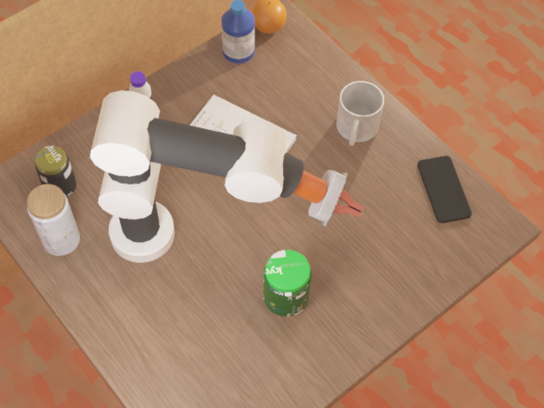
[request] What's the z-distance of the mug at pixel (361, 104) from the camera (meters)? Leave out the unit.
[reply] 1.85
[request] How far is it from the mug at pixel (361, 104) over to the phone at pixel (444, 189) (meters)? Leave out the unit.
[reply] 0.25
[request] Which is the closer of the two, the spot at (492, 278) or the jar at pixel (53, 219)?
[reply] jar at pixel (53, 219)
[request] Where along the depth axis is the phone at pixel (444, 189), counting from the camera (meters)? Leave out the unit.
[reply] 1.75
